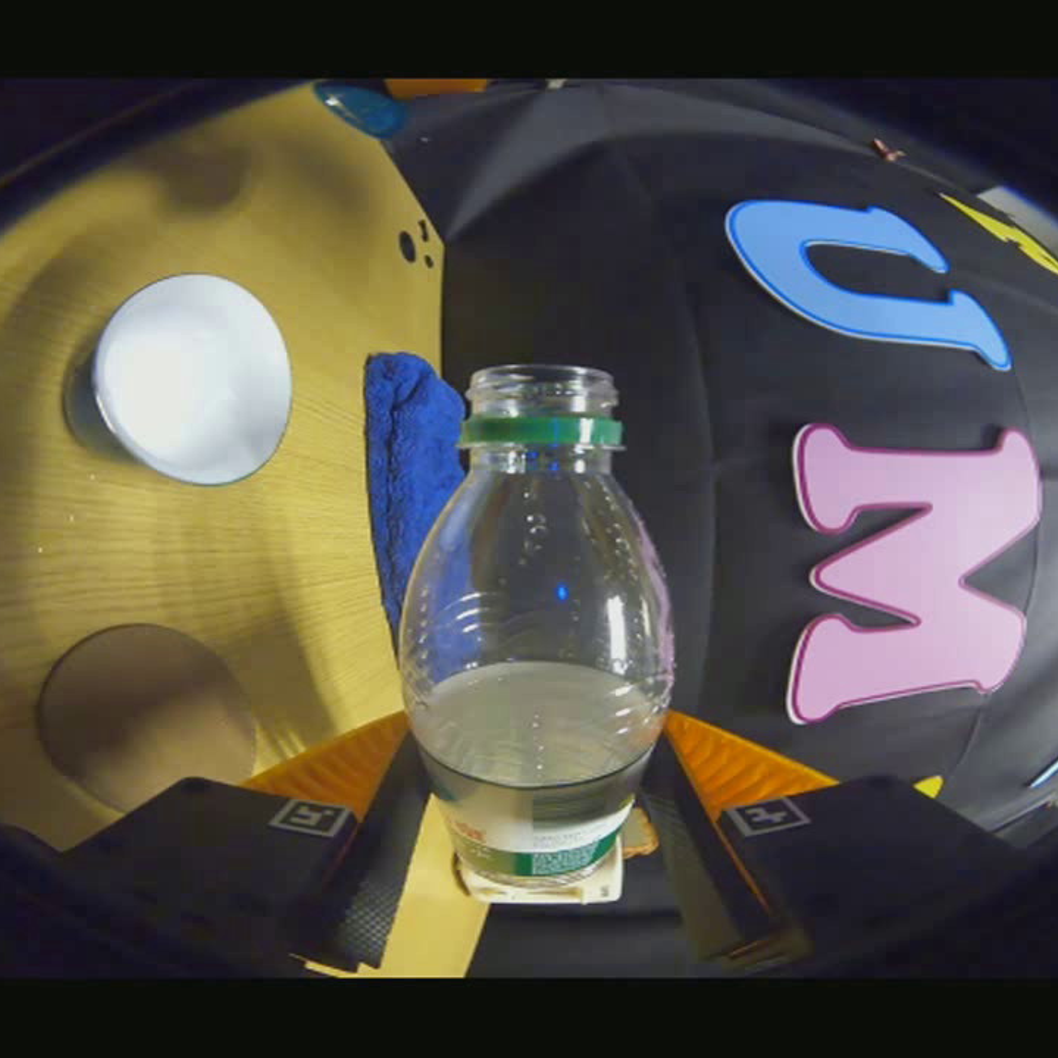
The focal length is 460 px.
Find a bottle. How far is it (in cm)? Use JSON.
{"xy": [537, 604], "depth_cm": 9.0}
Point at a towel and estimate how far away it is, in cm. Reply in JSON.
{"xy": [412, 406], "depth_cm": 33.9}
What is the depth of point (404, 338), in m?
0.366
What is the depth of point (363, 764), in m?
0.101
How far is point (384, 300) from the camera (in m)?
0.316
